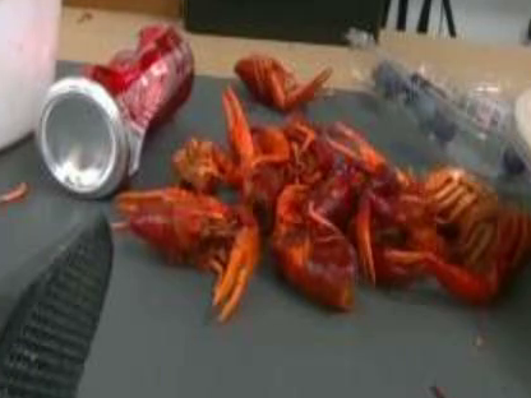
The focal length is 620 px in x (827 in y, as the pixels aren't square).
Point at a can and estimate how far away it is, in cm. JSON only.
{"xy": [98, 117], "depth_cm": 35.3}
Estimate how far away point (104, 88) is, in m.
0.358
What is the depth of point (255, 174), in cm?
36.7
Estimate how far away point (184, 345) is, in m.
0.275
